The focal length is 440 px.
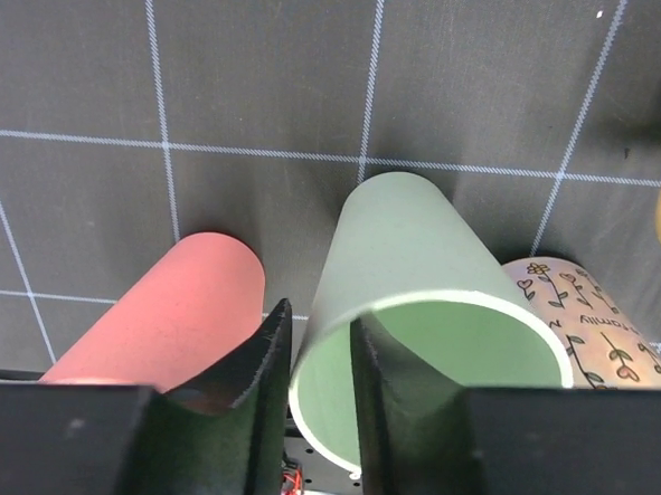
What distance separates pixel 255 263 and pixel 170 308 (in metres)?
0.080

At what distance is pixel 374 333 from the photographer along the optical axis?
0.112 m

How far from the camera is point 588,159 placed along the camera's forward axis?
0.734 feet

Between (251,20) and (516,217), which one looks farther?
(516,217)

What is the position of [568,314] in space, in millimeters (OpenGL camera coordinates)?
(111, -31, -202)

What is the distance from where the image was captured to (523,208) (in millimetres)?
239

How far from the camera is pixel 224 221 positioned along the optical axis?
0.824 feet

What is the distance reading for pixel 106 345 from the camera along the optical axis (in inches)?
6.13

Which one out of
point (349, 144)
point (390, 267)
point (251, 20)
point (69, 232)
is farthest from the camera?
point (69, 232)

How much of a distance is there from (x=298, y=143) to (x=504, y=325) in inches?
5.32

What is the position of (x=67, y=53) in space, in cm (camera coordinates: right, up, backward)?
(-12.6, 9.3, -21.0)

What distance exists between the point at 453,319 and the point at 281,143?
0.122 metres

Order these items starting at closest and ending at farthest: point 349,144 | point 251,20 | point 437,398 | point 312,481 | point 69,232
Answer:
point 437,398 → point 251,20 → point 349,144 → point 69,232 → point 312,481

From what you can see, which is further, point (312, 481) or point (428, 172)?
point (312, 481)

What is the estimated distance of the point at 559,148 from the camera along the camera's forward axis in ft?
0.728

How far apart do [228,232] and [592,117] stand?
19.9 centimetres

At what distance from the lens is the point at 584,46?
0.198m

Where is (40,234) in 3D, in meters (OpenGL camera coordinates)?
(-0.174, 0.008, -0.261)

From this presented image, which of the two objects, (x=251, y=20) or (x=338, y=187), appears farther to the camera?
(x=338, y=187)

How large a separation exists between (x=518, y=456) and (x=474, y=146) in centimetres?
21.2

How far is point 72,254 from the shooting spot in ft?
0.876

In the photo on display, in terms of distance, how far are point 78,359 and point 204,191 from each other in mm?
117

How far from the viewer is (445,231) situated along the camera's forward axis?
155mm
